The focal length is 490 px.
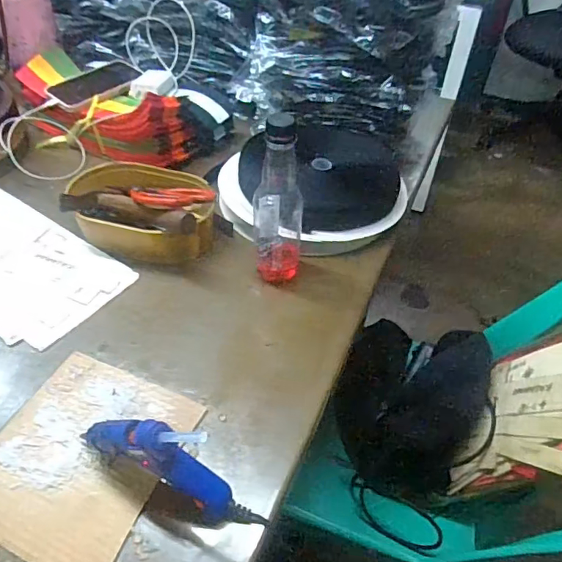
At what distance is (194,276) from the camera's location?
58.9cm

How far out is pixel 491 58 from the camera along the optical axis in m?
2.058

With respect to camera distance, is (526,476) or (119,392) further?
(526,476)

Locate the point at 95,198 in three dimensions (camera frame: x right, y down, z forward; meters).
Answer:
(-0.228, -0.101, 0.596)

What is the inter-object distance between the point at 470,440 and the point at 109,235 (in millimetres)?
548

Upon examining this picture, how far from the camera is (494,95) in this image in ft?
6.883

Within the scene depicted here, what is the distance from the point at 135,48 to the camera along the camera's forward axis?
810mm

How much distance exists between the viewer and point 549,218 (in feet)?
5.701

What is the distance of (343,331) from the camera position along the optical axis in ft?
1.770

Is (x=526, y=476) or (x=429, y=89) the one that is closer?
(x=526, y=476)

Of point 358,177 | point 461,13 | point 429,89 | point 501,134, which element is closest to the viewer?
point 358,177

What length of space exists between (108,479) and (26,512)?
6.6 centimetres

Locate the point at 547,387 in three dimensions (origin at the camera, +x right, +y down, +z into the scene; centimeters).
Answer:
(33.9, 13.5, 61.8)

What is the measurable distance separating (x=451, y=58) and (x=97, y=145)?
1068 mm

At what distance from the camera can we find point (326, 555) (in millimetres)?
991

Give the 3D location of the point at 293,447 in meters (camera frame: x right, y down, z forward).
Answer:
(0.011, 0.153, 0.447)

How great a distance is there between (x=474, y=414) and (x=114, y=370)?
48.6 cm

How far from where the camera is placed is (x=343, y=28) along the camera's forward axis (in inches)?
24.40

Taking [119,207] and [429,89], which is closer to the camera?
[119,207]

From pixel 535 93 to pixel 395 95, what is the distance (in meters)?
1.631

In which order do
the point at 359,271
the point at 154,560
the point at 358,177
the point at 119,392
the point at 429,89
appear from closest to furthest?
1. the point at 154,560
2. the point at 119,392
3. the point at 359,271
4. the point at 358,177
5. the point at 429,89

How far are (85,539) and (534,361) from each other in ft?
1.903

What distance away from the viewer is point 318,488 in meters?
0.721
